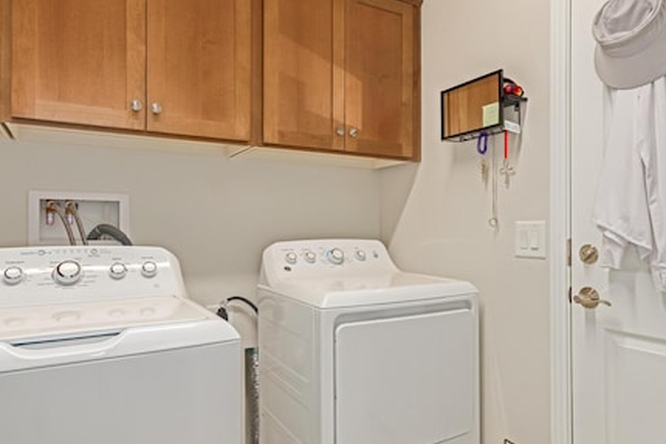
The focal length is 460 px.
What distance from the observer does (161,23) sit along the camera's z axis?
1.65 meters

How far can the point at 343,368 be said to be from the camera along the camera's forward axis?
58.5 inches

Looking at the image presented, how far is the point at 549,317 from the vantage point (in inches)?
61.2

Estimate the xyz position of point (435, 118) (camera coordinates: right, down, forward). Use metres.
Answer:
(0.49, -0.49, 2.12)

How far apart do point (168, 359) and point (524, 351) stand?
1256 mm

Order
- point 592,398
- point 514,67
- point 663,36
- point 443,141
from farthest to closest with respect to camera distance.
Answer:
point 443,141 > point 514,67 > point 592,398 > point 663,36

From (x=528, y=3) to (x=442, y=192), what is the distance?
82 centimetres

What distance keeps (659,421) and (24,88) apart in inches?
84.1

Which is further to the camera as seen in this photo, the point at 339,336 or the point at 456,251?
the point at 456,251

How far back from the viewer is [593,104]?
144 centimetres

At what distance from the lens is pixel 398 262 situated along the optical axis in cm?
235

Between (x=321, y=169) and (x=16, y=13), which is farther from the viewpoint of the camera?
(x=321, y=169)

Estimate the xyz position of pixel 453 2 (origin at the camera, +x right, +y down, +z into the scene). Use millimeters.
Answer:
(544, -986, 2028)

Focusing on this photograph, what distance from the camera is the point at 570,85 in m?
1.51

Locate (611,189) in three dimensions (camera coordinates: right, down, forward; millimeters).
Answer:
(829, -97, 1307)

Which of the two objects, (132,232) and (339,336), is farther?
(132,232)

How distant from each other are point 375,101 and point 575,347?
132cm

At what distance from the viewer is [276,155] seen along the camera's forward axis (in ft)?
6.94

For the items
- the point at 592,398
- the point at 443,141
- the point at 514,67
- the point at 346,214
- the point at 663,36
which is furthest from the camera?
the point at 346,214

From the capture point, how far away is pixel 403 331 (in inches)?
62.7

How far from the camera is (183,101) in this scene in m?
1.68

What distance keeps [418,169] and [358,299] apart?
37.0 inches

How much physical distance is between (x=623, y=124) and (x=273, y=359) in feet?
4.92
